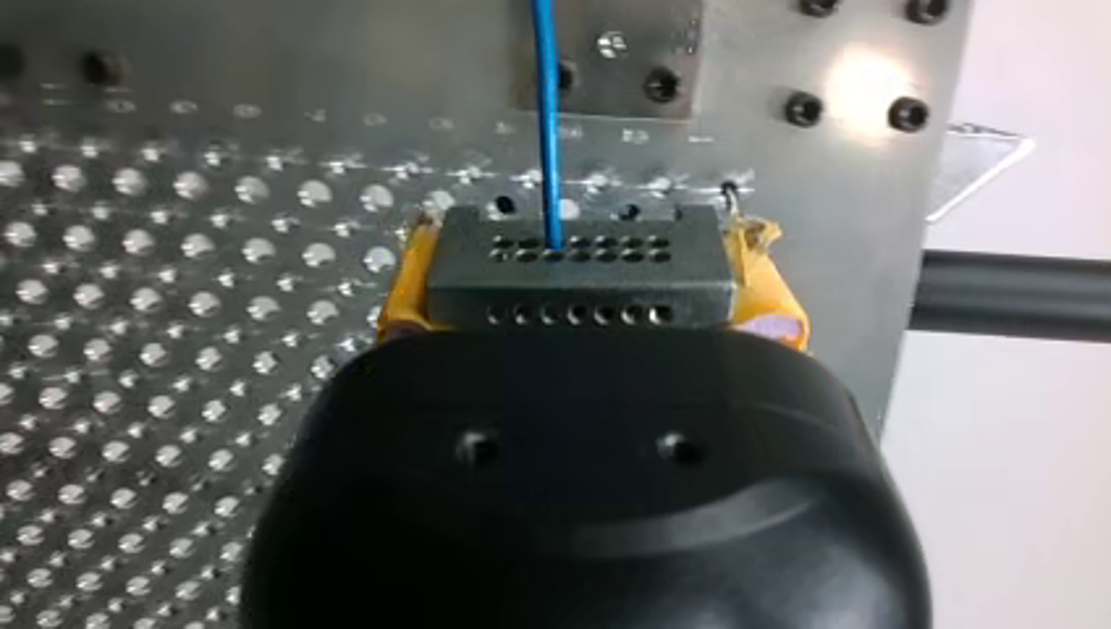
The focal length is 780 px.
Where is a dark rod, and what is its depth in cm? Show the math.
Location: (1002, 294)
Edges: (1010, 333), (1015, 258)
Apparent span = √((1015 − 1010)² + (333 − 258)²) = 75 px
Physical span ≈ 2.7 cm
Distance from the camera = focal length × physical span / apparent span = 780 × 2.7 / 75 = 28.1 cm
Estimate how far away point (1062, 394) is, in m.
0.296
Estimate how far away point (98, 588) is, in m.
0.313
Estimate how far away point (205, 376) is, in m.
0.277
